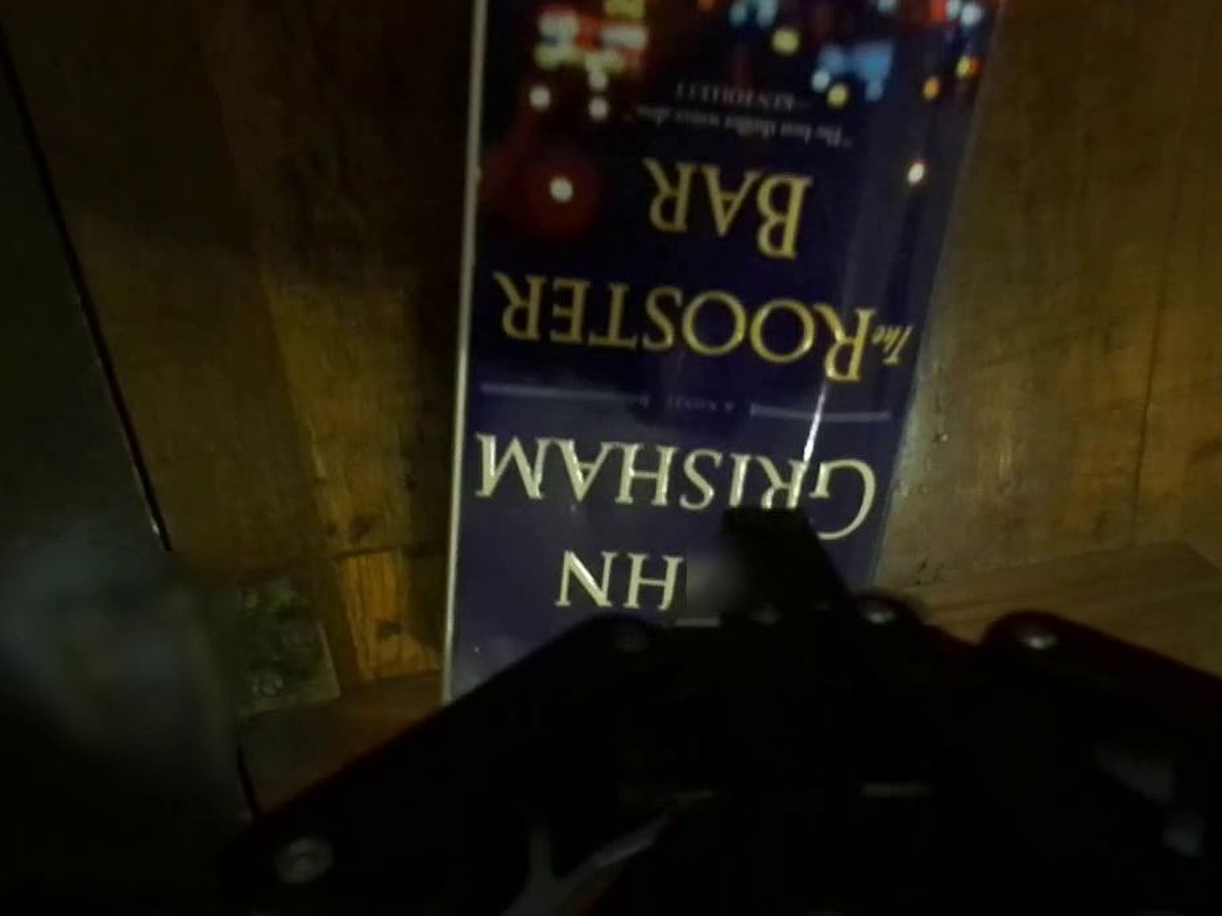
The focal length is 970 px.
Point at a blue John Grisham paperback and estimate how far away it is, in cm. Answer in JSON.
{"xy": [725, 110], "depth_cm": 18.8}
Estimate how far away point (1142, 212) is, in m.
0.246
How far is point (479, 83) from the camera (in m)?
0.183
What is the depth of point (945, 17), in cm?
18.5
